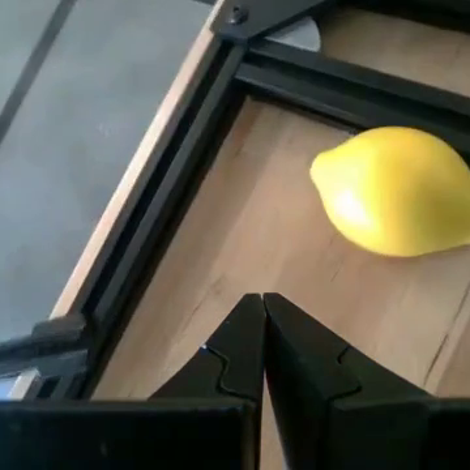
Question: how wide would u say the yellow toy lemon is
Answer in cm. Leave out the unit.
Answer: 4.4

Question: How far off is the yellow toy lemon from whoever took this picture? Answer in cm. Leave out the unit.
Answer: 13.1

